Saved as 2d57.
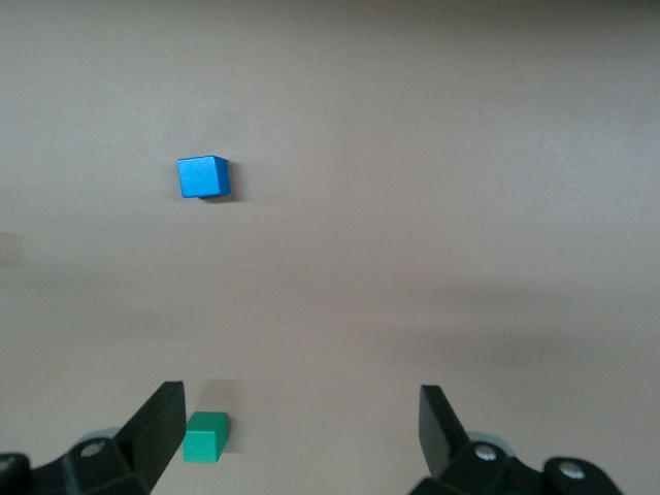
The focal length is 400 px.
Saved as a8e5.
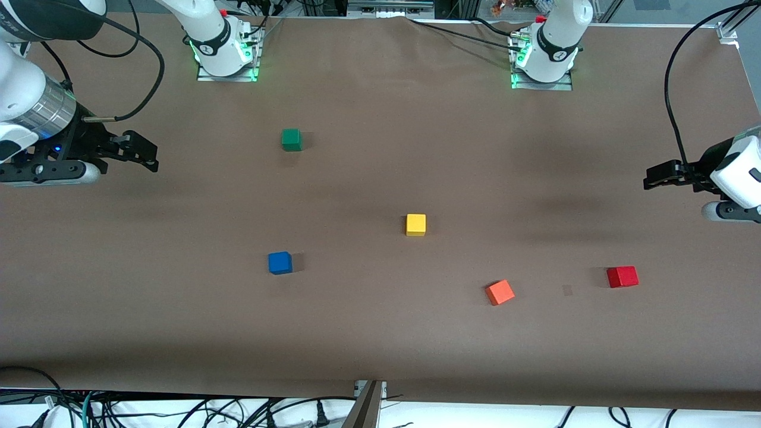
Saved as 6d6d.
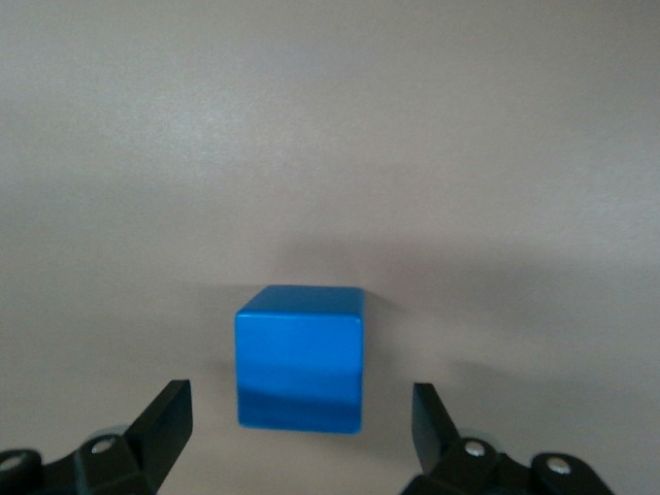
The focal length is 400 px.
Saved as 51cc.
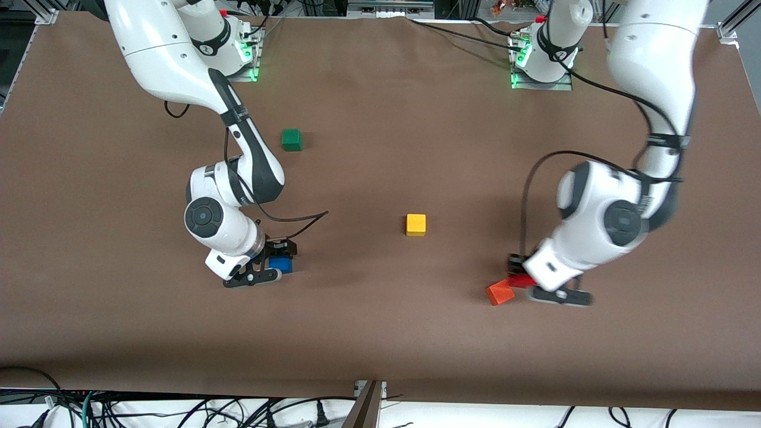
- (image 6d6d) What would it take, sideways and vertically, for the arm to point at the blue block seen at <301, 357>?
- left: 0.0 inches, then up: 0.8 inches
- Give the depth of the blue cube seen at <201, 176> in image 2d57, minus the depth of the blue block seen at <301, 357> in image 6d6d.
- 13.8 inches
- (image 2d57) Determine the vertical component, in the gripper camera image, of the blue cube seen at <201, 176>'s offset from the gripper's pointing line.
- up: 4.3 inches
